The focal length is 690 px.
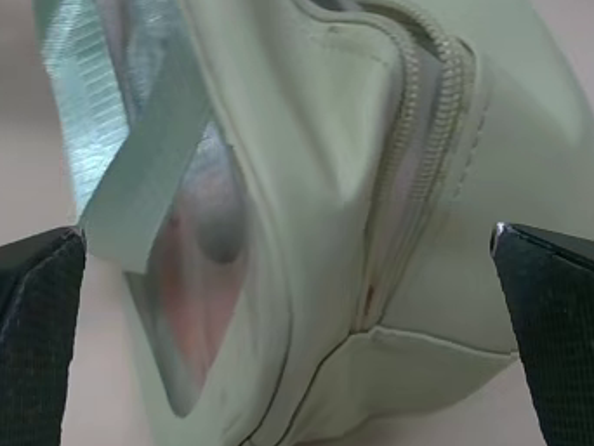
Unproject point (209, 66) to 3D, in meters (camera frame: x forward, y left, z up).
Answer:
(0.114, 0.015, 0.026)

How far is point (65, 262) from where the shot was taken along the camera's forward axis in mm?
91

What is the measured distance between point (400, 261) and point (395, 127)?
0.026 meters

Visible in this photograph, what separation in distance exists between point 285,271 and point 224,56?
0.037 meters

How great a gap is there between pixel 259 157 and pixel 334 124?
0.57 inches

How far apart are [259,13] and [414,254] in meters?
0.051

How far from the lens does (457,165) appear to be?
4.84 inches

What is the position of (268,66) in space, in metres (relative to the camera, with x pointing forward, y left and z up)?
(0.115, 0.005, 0.026)

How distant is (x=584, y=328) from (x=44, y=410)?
0.063 m

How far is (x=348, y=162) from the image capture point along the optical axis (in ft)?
0.368

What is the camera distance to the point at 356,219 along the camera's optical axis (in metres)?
0.113

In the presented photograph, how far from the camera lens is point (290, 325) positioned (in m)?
0.116

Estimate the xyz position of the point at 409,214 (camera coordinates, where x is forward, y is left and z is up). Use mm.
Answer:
(123, -19, 2)

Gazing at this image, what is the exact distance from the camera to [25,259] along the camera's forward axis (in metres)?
0.081

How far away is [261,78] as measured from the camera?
4.48 inches

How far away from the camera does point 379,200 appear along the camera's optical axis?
11.8cm

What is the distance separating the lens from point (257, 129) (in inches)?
4.34
